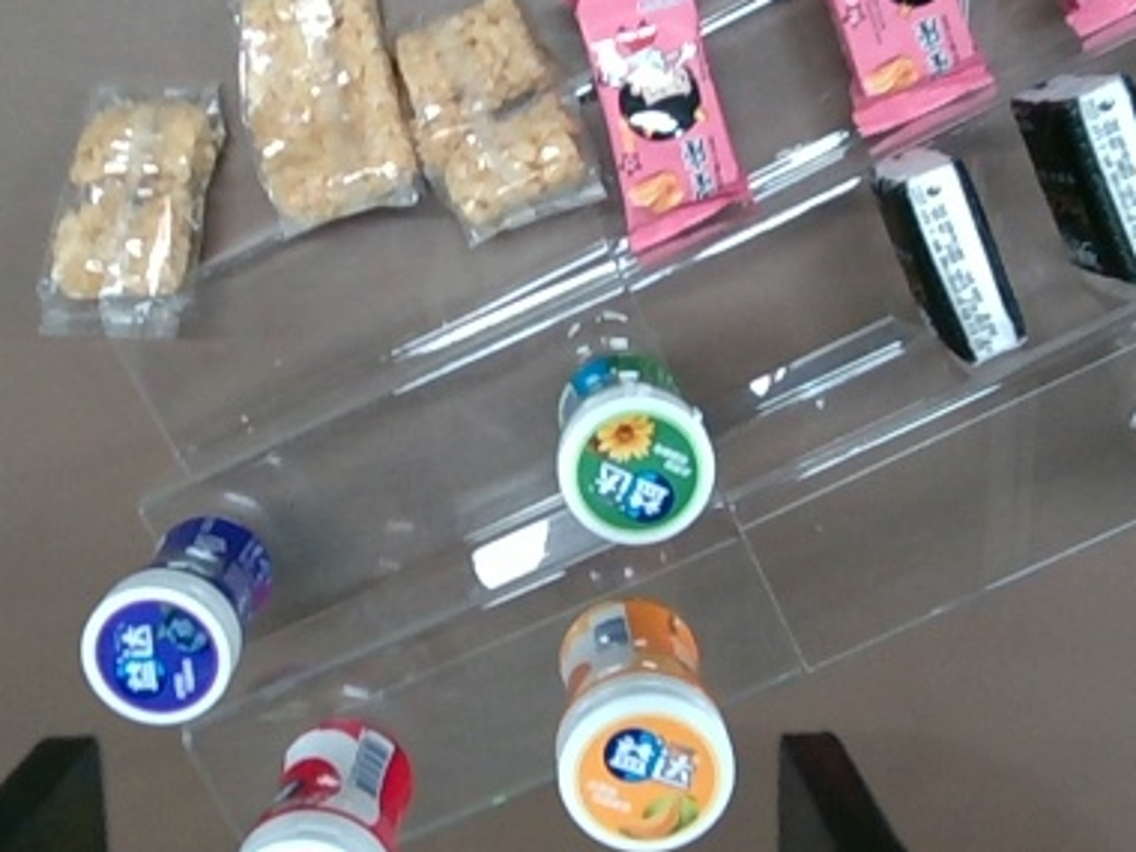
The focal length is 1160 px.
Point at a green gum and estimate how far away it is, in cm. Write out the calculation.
Pixel: (632, 461)
Edges: (557, 449), (712, 449)
Apparent span = 712 - 557 = 155 px
Actual span ≈ 5.4 cm
Depth = focal length · actual span / apparent span = 1160 · 5.4 / 155 = 40.4 cm
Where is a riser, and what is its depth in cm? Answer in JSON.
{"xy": [677, 638], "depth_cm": 41.6}
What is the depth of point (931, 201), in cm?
40.9
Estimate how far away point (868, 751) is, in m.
0.60
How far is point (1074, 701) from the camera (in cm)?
59.3
